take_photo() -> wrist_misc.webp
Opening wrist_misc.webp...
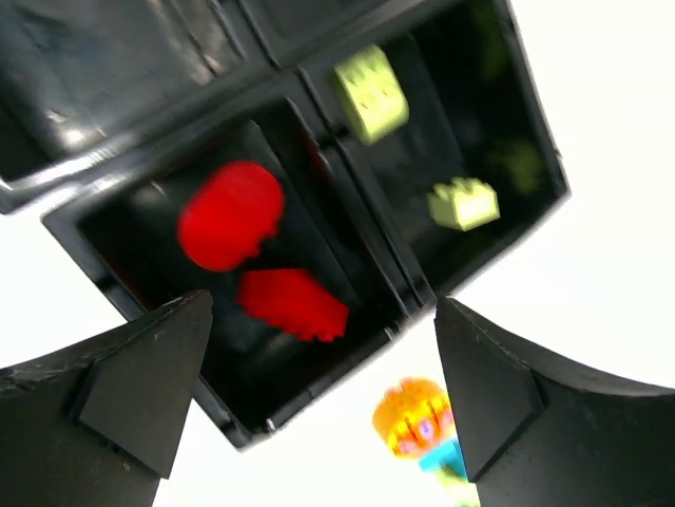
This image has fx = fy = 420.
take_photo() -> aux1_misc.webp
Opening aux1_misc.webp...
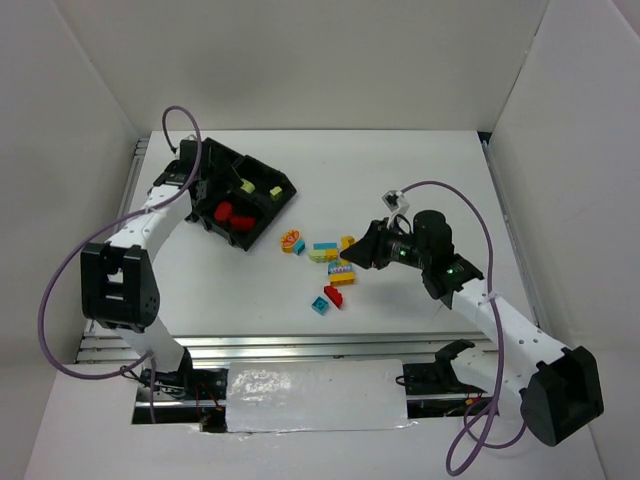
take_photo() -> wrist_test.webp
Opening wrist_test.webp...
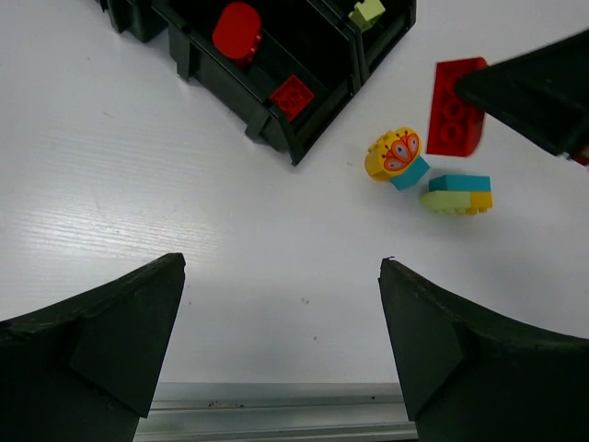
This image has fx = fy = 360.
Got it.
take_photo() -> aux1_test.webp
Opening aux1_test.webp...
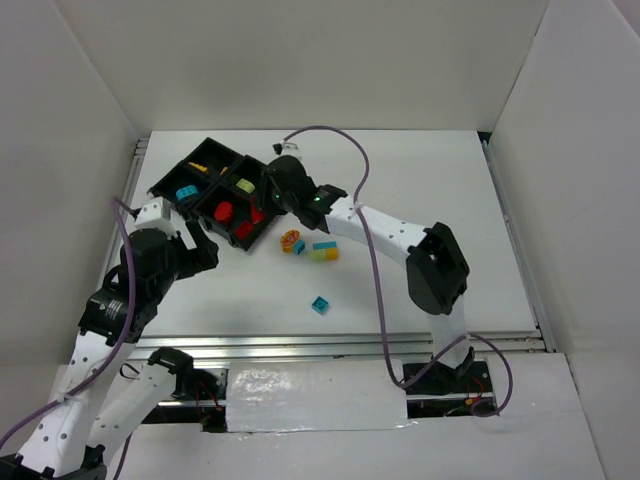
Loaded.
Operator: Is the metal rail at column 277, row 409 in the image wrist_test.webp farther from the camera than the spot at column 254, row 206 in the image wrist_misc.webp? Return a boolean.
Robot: True
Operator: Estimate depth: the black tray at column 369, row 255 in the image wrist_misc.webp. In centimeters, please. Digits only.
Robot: 21.4
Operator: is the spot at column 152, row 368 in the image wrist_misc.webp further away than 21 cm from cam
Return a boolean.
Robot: False
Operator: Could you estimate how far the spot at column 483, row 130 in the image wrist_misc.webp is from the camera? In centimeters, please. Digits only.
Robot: 27.2
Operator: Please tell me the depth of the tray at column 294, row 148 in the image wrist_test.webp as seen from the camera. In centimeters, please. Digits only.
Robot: 34.5
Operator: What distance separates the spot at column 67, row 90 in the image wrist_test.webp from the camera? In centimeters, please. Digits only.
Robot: 33.7
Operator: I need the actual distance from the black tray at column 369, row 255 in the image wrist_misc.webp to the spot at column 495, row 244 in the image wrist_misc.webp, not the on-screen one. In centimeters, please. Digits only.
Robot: 11.6
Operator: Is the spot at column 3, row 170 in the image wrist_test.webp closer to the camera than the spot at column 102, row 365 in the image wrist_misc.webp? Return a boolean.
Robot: False
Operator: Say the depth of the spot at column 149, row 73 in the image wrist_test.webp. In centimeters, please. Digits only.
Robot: 36.0
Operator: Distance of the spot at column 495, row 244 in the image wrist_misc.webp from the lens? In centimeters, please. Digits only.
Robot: 28.5
